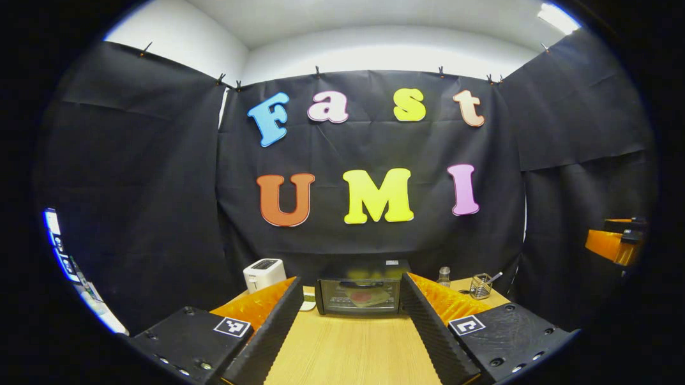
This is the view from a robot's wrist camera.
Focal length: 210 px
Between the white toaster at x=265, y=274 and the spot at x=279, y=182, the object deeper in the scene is the spot at x=279, y=182.
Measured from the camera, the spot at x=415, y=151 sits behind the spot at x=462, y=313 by 93.7cm.
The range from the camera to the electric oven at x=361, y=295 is 61.3cm.
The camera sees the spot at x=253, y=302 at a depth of 9.7cm.
